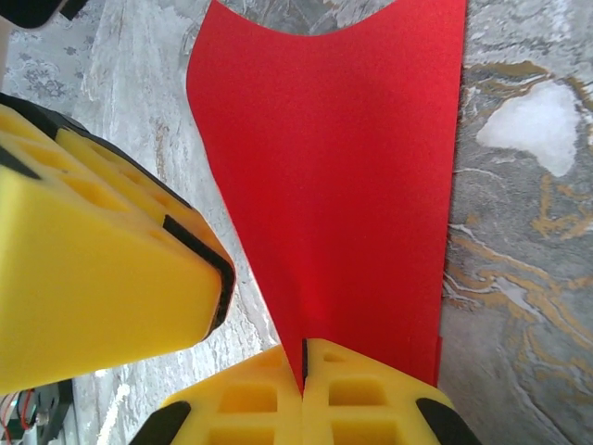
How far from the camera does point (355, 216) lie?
10.7 centimetres

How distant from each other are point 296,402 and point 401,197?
0.059 m

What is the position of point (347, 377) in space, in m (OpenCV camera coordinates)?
(0.010, 0.031, 0.071)

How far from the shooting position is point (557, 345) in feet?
0.231

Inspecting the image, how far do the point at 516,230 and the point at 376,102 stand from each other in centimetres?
5.3

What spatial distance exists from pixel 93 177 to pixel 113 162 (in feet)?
0.087

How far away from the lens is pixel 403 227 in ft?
0.317

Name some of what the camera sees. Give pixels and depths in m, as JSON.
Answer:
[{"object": "red paper", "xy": [342, 185], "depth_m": 0.112}]

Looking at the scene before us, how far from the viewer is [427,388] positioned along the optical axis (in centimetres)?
6.6

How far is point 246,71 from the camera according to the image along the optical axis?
0.156 m

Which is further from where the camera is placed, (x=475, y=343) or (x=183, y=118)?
(x=183, y=118)

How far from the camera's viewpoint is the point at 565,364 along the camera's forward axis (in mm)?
69

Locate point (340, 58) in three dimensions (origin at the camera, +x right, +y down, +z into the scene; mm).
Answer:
(14, -55, 120)

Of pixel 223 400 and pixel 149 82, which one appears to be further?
pixel 149 82

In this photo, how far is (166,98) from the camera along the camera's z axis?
0.243 meters

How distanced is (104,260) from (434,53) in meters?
0.095

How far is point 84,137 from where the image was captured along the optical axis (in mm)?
99

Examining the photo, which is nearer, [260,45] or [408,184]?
[408,184]
